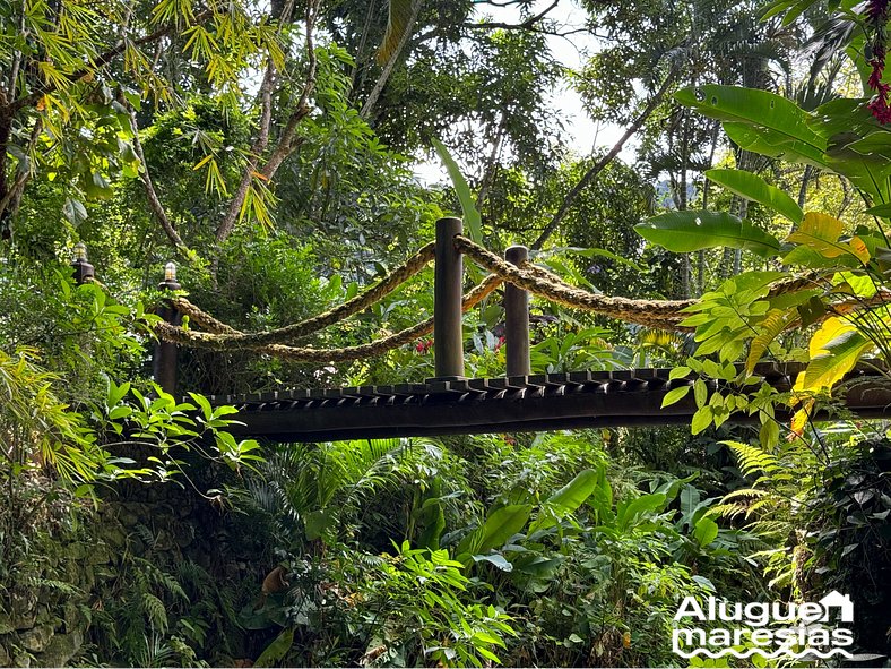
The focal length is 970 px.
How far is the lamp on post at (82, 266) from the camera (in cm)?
457.4
